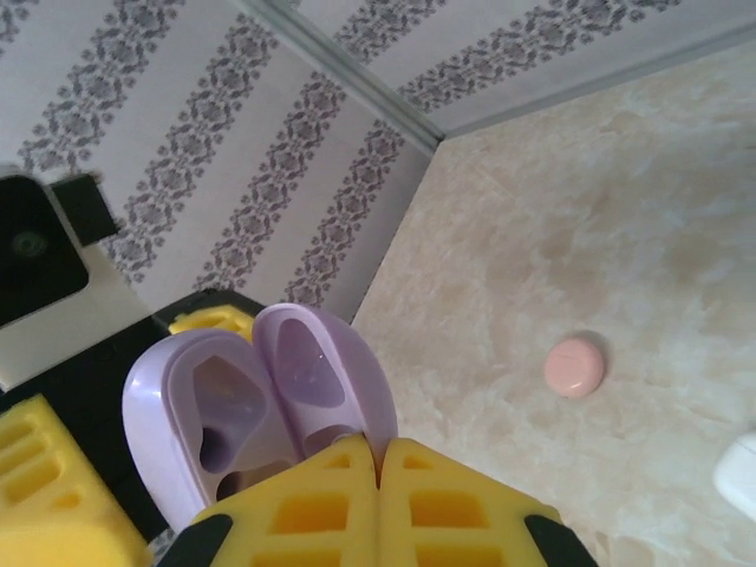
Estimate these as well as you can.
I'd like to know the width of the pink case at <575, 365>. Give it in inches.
1.8 in.
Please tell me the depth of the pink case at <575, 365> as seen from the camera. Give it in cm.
36.6 cm.
